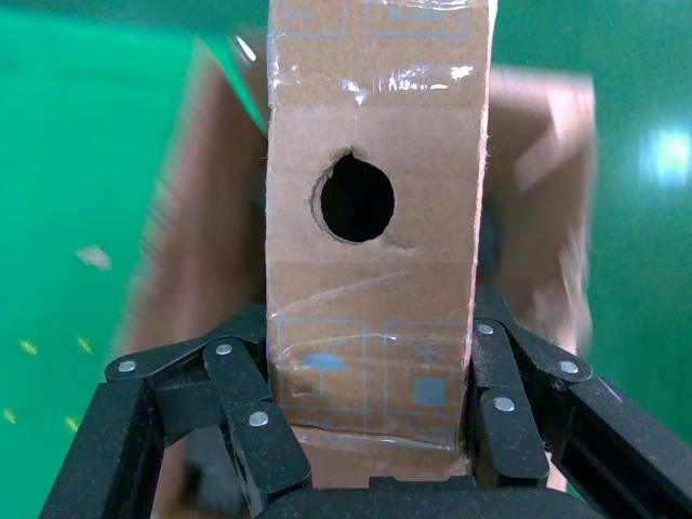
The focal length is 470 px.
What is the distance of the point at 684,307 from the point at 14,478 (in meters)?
0.73

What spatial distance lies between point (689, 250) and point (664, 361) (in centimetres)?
12.1

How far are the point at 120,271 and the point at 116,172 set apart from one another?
0.11 metres

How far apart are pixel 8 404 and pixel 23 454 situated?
55 millimetres

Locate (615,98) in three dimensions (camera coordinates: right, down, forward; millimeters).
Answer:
(293, -174, 497)

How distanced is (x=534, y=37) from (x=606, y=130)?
12.8 cm

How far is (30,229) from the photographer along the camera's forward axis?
1.720 ft

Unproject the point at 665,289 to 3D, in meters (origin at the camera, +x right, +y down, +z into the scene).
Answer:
(0.336, 0.031, 0.478)

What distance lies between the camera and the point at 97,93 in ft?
1.74

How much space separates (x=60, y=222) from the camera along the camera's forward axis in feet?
1.72

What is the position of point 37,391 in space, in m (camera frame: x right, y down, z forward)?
(-0.329, 0.142, 0.512)

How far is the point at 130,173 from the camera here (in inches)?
20.68

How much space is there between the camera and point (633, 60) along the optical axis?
500 mm

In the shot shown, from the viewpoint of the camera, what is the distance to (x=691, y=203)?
1.584 ft

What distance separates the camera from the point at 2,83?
53.6 cm

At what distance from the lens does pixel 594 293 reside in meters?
0.48

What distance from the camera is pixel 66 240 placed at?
1.714ft

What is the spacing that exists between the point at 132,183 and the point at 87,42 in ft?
0.55
